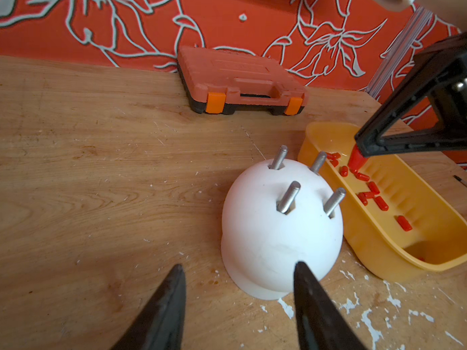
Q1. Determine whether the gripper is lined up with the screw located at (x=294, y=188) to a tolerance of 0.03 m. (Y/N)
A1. N

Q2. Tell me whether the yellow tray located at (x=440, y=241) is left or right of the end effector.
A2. Right, judging by the image.

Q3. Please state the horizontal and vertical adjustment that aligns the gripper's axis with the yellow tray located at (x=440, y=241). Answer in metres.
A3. Move the gripper 0.29 m to the right and 0.17 m down.

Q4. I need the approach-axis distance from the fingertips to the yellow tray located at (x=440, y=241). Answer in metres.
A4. 0.17 m along the approach axis.

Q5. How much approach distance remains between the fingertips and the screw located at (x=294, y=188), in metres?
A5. 0.07 m in the pointing direction.

